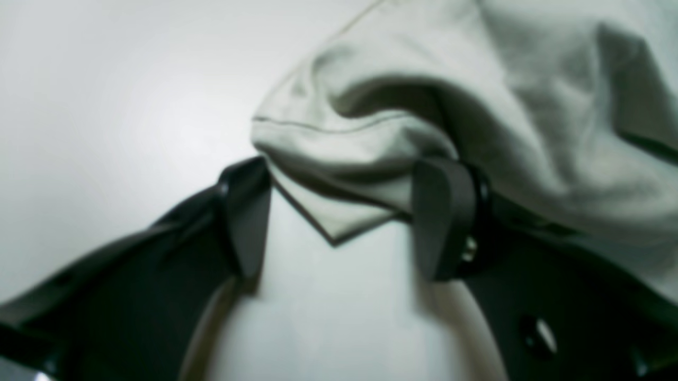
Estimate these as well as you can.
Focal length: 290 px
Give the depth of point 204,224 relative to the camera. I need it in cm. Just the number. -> 7.6
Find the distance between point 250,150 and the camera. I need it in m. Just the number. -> 0.119
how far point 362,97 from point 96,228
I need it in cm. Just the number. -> 10.6
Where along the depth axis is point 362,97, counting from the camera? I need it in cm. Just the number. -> 10.4
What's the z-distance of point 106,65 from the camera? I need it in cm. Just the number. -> 11.7
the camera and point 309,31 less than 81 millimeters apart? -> No.
